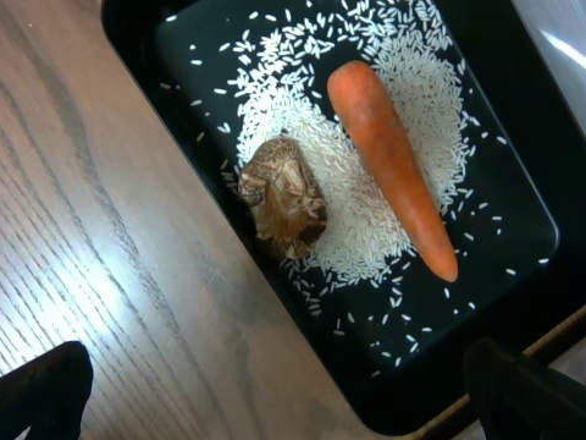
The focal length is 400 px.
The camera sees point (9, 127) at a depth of 20.8 cm.
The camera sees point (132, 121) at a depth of 21.9 cm.
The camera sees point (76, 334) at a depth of 22.0 cm.
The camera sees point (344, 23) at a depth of 23.4 cm.
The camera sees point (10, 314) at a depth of 21.4 cm.
